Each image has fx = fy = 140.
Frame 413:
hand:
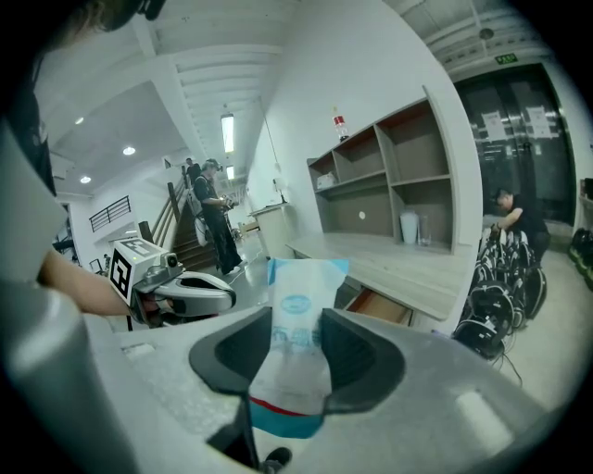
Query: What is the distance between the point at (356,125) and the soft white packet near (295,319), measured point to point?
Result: Roughly 95.9 cm
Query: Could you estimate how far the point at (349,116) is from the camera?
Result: Roughly 65.4 cm
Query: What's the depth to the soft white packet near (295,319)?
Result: Roughly 10.2 cm
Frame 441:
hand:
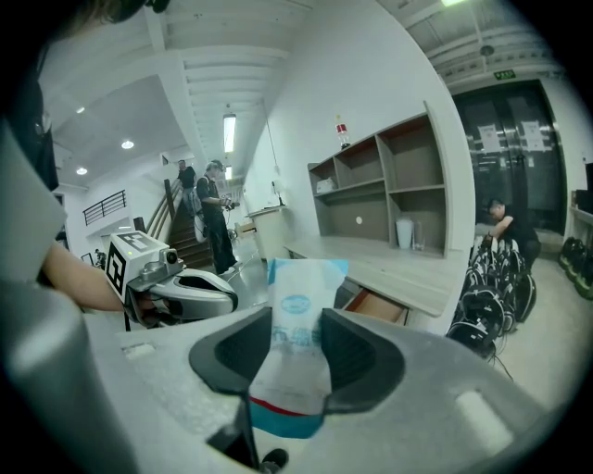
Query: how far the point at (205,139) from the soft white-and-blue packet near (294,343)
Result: Roughly 362.7 cm
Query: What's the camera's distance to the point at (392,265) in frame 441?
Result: Roughly 46.9 cm
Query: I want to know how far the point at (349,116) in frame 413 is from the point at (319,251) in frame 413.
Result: Roughly 82.9 cm
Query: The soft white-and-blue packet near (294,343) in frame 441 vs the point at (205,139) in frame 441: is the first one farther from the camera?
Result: No
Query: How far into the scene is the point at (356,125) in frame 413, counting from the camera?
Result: Roughly 64.2 cm
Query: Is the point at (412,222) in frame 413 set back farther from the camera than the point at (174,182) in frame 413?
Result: No
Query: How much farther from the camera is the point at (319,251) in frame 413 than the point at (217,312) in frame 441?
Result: 62.0 cm
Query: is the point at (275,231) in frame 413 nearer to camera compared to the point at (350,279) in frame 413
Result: No
